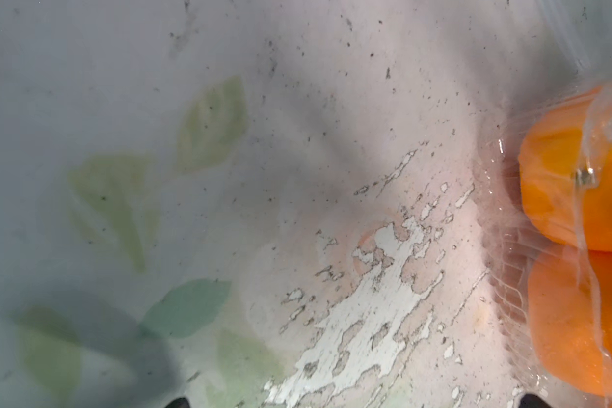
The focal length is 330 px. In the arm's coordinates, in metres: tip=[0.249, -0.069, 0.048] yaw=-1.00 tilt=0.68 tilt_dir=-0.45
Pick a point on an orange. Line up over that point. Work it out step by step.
Orange: at (572, 357)
Spot straight below the gripper: (297, 340)
Error right in the image ~ 0.127 m
Error up in the image ~ -0.027 m
Image right, in the arm's axes = (cos(yaw), sin(yaw)) = (cos(-1.00), sin(-1.00)) = (0.540, -0.841)
Image up, in the arm's axes = (-sin(yaw), cos(yaw)) = (0.841, 0.540)
Move = error right * image right + error up * image up = 0.127 * (0.540, -0.841) + (-0.027) * (0.841, 0.540) = (0.046, -0.121) m
New position = tip + move = (0.249, -0.069) + (0.046, -0.121) = (0.295, -0.190) m
Length of the move = sqrt(0.046**2 + (-0.121)**2) = 0.129 m
Lined up before moving (within 0.02 m)? 0.129 >= 0.02, so no
